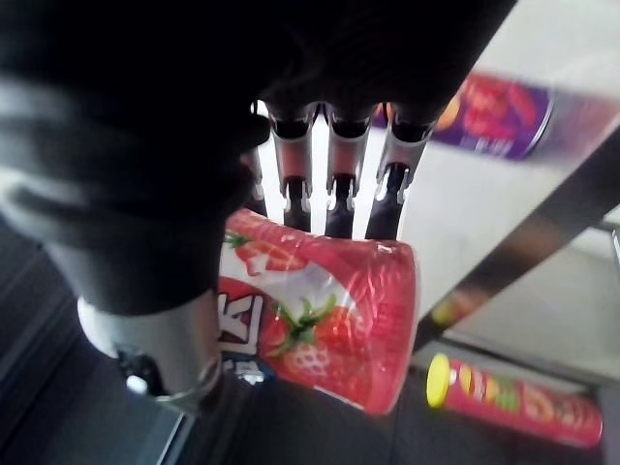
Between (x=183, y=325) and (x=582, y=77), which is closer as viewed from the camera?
(x=183, y=325)

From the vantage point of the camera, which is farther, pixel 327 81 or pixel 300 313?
pixel 300 313

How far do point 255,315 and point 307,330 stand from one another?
0.67 inches

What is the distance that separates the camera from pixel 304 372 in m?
0.091

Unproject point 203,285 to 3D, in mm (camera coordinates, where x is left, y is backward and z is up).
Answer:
(22, -65, -9)

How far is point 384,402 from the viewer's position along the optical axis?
0.294 feet

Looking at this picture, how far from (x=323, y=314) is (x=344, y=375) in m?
0.019

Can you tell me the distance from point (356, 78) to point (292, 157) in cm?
6.7

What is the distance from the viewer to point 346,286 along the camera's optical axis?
91mm

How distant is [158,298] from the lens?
2.37 inches

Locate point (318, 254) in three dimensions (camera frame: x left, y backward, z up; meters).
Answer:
(-0.005, -0.096, -0.003)

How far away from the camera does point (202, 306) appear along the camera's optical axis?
67mm

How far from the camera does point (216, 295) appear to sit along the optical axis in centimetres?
7.2

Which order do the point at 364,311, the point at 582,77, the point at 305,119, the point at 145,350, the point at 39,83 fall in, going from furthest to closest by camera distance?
the point at 582,77 → the point at 305,119 → the point at 364,311 → the point at 145,350 → the point at 39,83

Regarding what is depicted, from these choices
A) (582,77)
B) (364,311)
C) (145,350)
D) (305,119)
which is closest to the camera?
(145,350)

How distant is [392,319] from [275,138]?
0.086 metres

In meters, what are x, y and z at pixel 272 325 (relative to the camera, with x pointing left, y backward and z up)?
(0.009, -0.091, -0.025)

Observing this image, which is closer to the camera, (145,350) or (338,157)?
(145,350)

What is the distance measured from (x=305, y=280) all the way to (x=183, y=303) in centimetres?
4.0

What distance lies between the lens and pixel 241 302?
0.302ft

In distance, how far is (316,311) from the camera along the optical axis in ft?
0.297

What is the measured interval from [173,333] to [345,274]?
5.1 cm

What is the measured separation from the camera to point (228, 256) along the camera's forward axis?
0.097 m
